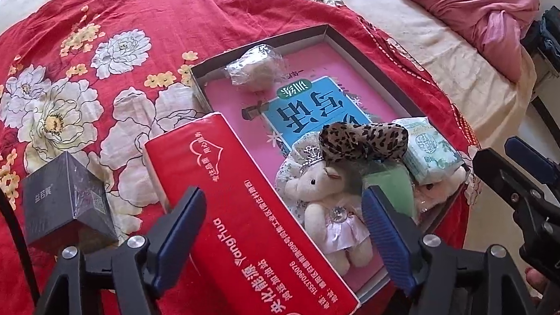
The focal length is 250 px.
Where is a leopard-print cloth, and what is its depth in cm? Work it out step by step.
Pixel: (363, 141)
Edges: (318, 143), (408, 138)
Apparent size = sqrt((408 - 318)**2 + (143 - 138)**2) = 90 px
Physical size ~ 7.6 cm
Distance from the camera = focal length * physical size / apparent size = 250 * 7.6 / 90 = 21.1 cm
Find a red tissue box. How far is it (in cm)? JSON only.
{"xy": [222, 197], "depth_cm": 15.4}
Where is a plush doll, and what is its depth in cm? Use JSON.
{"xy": [330, 205], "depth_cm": 20.6}
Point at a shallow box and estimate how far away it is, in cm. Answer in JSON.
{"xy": [265, 44], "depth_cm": 30.3}
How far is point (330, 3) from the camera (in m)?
0.478
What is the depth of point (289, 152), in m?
0.272
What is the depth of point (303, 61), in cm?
35.3
